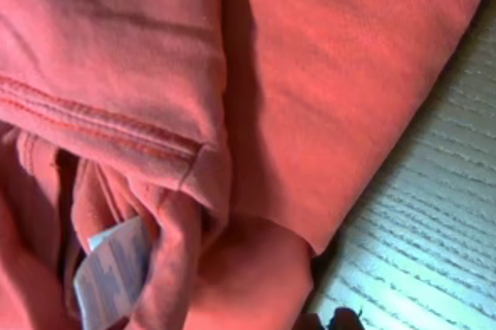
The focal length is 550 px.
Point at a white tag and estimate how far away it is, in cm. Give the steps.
Position in the image: (111, 273)
Edges: (79, 267), (138, 292)
Apparent span = sqrt((138 - 79)**2 + (292 - 267)**2) = 64 px
Real span ~ 2.0 cm
Depth = focal length * real span / apparent span = 550 * 2.0 / 64 = 17.2 cm
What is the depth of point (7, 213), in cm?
20.6
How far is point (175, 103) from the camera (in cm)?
17.2
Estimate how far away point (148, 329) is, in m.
0.17
